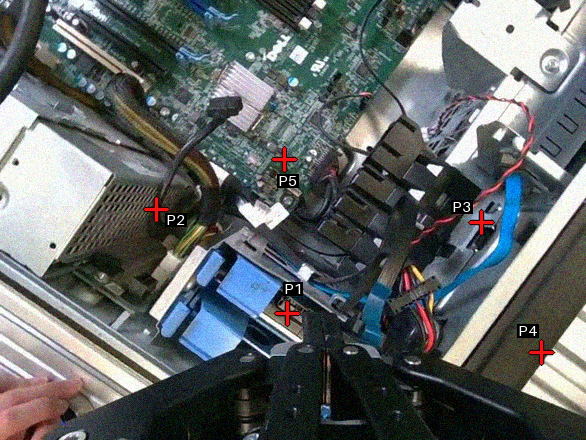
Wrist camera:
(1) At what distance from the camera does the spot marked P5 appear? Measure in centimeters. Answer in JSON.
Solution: {"estimate_cm": 32.1}
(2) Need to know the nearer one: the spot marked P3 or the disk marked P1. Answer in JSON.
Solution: {"estimate": "disk marked P1"}
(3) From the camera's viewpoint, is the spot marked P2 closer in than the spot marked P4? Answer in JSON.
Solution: {"estimate": false}
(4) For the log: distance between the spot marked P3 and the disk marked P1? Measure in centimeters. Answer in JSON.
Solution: {"estimate_cm": 15.0}
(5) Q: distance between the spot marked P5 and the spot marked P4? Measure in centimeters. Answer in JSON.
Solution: {"estimate_cm": 23.0}
